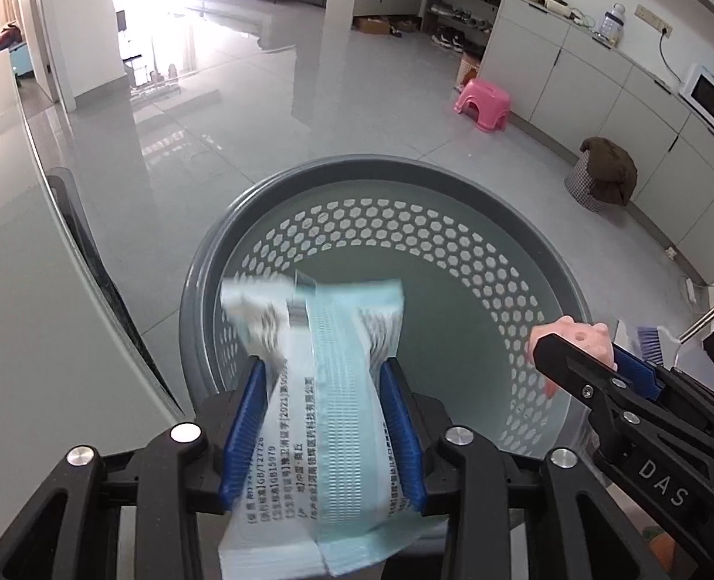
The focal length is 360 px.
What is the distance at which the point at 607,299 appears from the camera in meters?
1.253

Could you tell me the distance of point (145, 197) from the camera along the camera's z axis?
1139 mm

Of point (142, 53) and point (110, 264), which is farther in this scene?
point (142, 53)

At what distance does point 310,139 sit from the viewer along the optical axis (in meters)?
1.490

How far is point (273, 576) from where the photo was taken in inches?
2.75

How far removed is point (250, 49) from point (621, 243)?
2691 mm

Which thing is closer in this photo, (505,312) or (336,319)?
(336,319)

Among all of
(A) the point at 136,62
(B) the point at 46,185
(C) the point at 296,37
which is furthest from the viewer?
(C) the point at 296,37

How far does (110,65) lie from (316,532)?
2.432 metres

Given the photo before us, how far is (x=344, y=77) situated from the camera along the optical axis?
196.4 centimetres

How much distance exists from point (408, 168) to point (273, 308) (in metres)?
0.191

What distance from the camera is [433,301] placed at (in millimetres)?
326

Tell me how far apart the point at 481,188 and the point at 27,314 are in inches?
12.12

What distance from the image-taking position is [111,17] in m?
1.221

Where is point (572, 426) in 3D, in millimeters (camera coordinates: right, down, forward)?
(132, 82, 178)

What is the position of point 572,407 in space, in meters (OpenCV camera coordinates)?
(0.137, 0.074, 0.189)

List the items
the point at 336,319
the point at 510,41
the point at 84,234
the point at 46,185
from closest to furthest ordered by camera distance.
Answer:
the point at 336,319
the point at 46,185
the point at 84,234
the point at 510,41

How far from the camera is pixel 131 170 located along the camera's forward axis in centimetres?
121.4

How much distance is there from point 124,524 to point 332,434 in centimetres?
8.7

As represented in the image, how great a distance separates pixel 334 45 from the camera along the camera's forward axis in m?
2.334

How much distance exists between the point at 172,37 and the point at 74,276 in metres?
3.289

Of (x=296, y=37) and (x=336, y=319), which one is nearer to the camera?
(x=336, y=319)

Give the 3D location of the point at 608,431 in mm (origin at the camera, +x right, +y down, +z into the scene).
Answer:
(87, 49, 94)
